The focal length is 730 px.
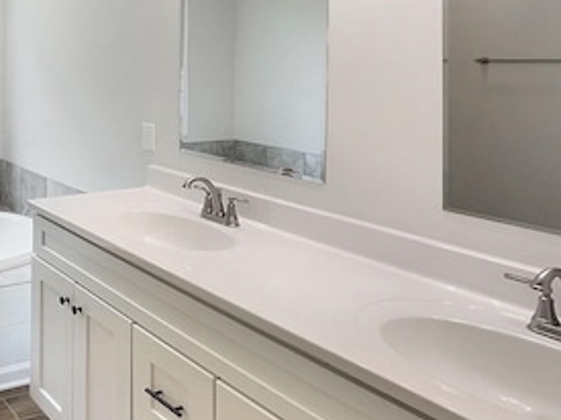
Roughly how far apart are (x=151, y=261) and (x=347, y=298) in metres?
0.51

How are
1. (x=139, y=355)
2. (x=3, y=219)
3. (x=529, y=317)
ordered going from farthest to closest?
(x=3, y=219) → (x=139, y=355) → (x=529, y=317)

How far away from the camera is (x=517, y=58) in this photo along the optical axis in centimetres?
171

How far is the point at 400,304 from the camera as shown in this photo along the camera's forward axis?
5.38ft

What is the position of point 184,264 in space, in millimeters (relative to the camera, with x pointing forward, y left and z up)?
(1843, 245, -138)

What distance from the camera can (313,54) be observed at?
2170 millimetres

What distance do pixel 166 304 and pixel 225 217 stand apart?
1.98ft

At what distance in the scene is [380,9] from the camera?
195 cm

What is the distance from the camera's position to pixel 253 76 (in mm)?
2389

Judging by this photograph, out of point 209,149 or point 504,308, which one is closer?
point 504,308

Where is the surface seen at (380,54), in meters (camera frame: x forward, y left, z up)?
(1.96, -0.24, 0.39)

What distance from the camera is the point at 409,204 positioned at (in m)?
1.91

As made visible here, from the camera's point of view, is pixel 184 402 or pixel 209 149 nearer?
pixel 184 402

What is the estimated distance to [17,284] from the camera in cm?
297

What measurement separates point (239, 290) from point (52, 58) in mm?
2438

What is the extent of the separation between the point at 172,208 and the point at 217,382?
104 cm

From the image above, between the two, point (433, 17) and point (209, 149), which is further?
point (209, 149)

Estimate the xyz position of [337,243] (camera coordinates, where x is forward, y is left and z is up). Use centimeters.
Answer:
(207, -15, -9)

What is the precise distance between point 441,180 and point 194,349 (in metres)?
0.71

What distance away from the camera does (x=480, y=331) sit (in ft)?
5.07

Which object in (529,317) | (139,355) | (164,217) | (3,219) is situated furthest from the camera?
(3,219)

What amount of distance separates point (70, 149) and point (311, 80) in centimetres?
172

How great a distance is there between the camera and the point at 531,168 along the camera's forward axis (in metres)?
1.68
